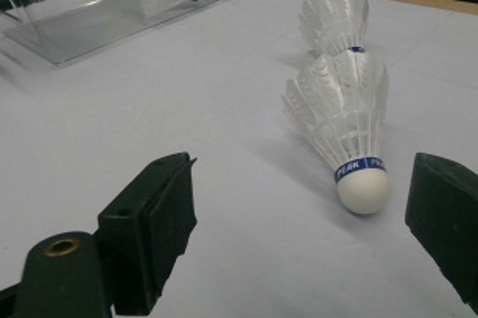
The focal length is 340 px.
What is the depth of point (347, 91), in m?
0.177
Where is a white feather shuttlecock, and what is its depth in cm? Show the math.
Location: (335, 98)
Endpoints: (336, 55), (336, 189)
Span in the image = 189 - 55 = 134 px
Real span ~ 7.3 cm
Distance = focal length * real span / span in the image = 340 * 7.3 / 134 = 18.5 cm
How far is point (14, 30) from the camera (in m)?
0.338
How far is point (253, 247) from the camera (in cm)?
16.1
